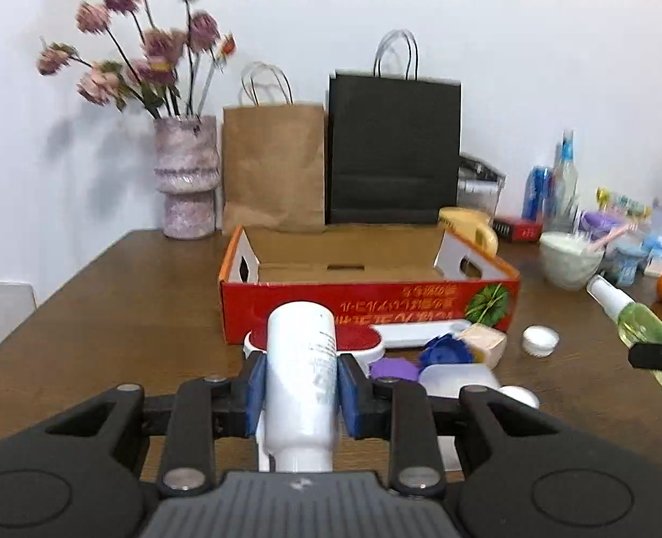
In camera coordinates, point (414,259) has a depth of 65.4 centimetres.
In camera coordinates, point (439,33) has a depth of 75.8 centimetres.
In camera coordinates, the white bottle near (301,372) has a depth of 13.3 centimetres.
